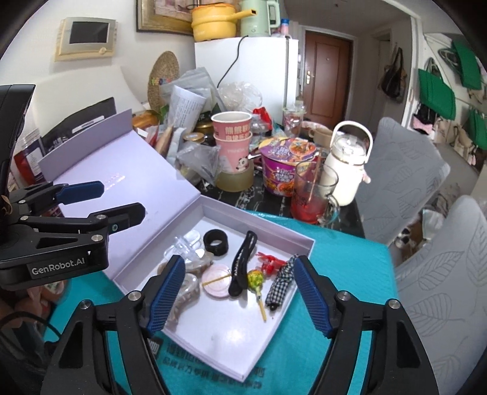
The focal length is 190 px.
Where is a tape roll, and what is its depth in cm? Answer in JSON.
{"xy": [236, 179], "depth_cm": 44.5}
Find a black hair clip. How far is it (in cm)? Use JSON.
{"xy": [242, 267], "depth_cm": 27.5}
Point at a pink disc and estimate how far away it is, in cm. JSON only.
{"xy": [218, 284], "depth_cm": 26.1}
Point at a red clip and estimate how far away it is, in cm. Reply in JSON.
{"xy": [269, 261], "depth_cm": 27.8}
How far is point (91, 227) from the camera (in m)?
0.09
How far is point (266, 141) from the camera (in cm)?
44.2
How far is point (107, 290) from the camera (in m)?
0.25
